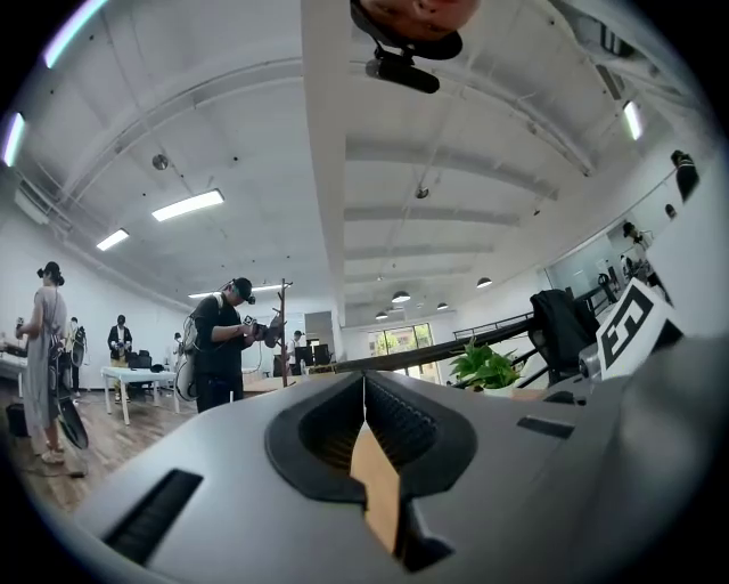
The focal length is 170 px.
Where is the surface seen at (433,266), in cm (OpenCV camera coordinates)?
(270.6, -93.3, 645.8)

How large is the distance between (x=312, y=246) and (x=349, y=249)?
3.419ft

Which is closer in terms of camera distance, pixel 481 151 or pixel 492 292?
pixel 481 151

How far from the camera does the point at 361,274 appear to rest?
20.649 ft

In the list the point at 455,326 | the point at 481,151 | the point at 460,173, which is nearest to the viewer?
the point at 481,151

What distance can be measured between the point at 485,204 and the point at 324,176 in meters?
4.535

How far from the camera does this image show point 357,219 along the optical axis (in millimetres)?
3629

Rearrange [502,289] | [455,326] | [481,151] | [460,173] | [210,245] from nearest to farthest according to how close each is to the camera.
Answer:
[481,151] < [460,173] < [210,245] < [502,289] < [455,326]

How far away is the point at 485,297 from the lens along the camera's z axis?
266.76 inches

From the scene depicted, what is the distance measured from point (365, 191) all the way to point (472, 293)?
6.647 meters

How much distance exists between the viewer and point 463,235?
4.894 meters

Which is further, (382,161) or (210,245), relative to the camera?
(210,245)

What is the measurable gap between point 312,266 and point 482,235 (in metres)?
5.742

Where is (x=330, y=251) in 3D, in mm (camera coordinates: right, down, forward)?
(-396, -457, 1991)

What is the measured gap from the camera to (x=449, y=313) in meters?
7.874

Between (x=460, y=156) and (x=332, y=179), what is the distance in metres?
2.809

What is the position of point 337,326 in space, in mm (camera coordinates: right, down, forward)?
(-952, 1313, 6042)

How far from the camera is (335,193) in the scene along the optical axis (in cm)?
120.7

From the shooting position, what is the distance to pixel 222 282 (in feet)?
17.068

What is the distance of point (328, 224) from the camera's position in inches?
59.98

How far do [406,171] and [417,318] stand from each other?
19.531 feet

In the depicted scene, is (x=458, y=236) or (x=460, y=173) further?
(x=458, y=236)

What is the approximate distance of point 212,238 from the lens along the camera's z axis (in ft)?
10.744
